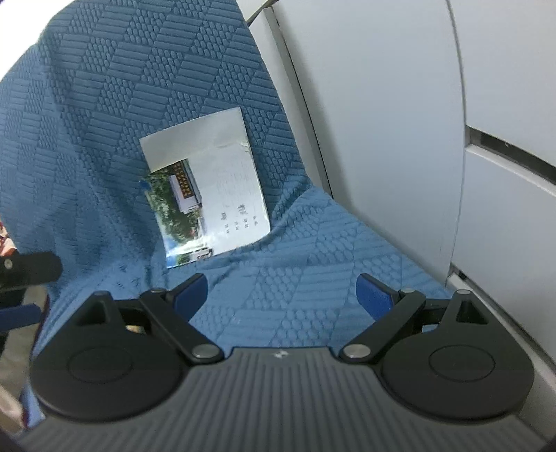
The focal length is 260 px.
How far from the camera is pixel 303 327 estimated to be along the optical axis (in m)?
0.245

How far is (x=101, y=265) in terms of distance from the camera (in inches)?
17.26

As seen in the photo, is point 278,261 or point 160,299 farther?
point 278,261

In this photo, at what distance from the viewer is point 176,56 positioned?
306 millimetres

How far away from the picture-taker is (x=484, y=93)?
173mm

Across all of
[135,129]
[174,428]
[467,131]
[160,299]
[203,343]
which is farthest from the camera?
[135,129]

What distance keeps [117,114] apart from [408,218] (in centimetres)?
47.6

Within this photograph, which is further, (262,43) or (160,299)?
(262,43)

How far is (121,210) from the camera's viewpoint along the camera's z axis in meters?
0.352

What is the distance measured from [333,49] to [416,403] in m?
0.375

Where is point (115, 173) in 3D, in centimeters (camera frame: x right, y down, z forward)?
(-25.7, -6.9, 33.0)

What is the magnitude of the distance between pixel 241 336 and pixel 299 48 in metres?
0.407

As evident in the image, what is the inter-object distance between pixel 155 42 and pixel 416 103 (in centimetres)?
37.1

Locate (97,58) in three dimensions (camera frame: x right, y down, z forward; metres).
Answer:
(-0.279, -0.240, 0.255)

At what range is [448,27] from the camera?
0.158 m

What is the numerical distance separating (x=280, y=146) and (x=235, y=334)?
0.288m

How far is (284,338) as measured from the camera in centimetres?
24.0

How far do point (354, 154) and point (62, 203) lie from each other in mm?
546

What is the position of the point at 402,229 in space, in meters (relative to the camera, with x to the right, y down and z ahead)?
(0.202, 0.018, 0.407)

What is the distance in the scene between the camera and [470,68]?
0.557 feet

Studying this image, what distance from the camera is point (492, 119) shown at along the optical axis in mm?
182

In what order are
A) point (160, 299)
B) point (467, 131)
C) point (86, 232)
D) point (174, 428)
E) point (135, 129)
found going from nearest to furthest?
point (174, 428) → point (160, 299) → point (467, 131) → point (135, 129) → point (86, 232)
